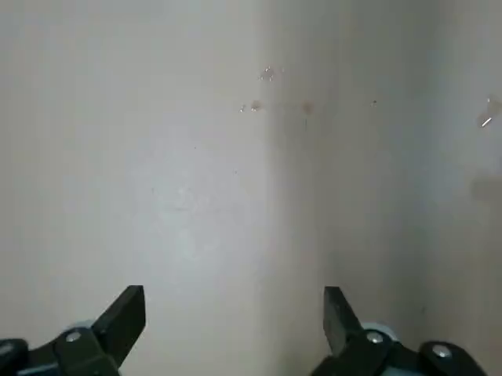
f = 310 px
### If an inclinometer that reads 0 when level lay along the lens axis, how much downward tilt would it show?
79 deg

